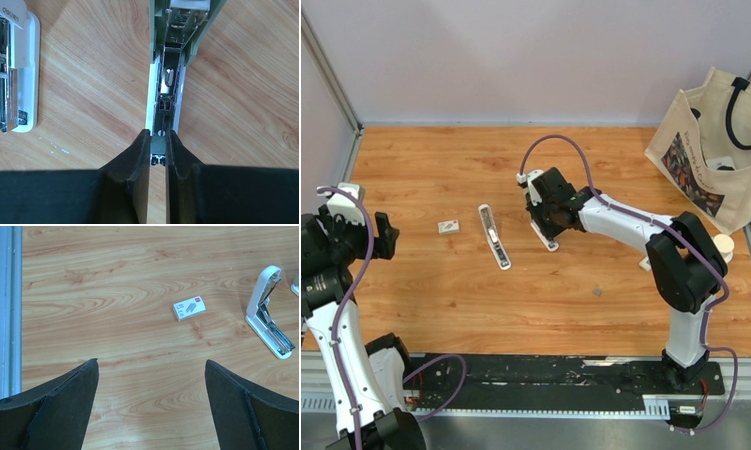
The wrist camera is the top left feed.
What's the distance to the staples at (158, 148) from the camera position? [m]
0.160
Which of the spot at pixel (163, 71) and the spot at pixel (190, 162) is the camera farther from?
spot at pixel (163, 71)
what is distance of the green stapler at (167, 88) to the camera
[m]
0.144
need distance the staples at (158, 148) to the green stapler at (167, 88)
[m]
0.049
